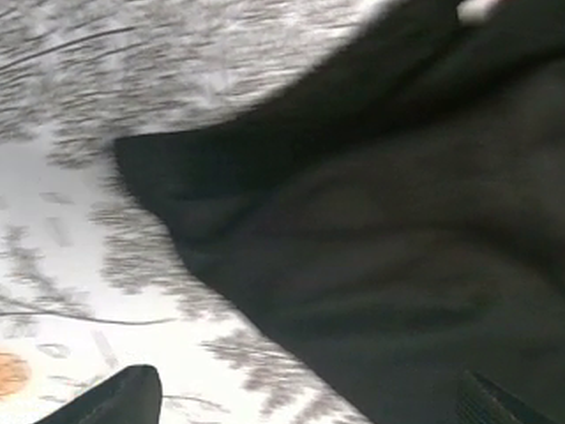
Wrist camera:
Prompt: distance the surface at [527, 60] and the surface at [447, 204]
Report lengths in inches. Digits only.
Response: 1.7

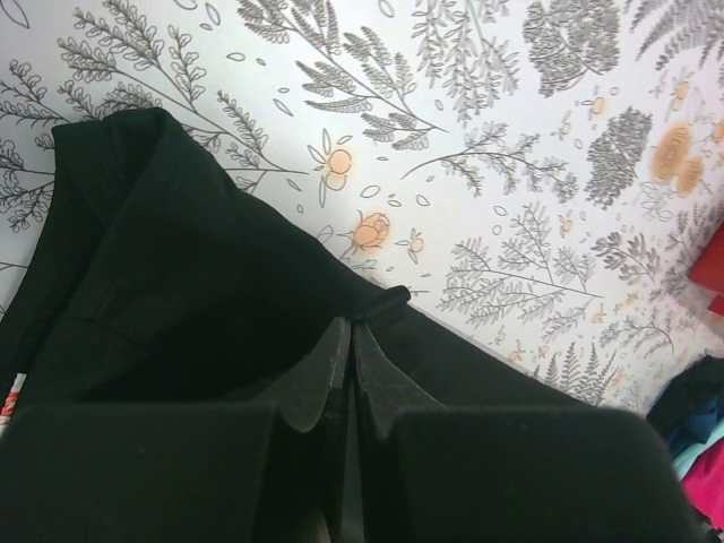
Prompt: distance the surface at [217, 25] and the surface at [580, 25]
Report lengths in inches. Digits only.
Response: 7.1

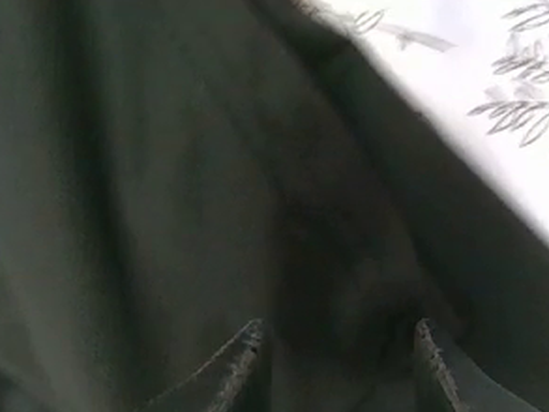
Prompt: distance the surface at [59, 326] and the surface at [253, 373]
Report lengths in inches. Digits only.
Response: 3.3

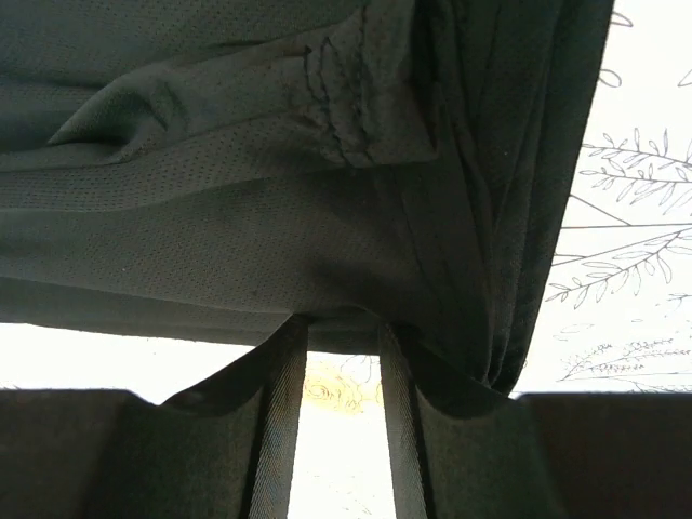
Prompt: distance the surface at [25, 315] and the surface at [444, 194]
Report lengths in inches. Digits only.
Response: 7.8

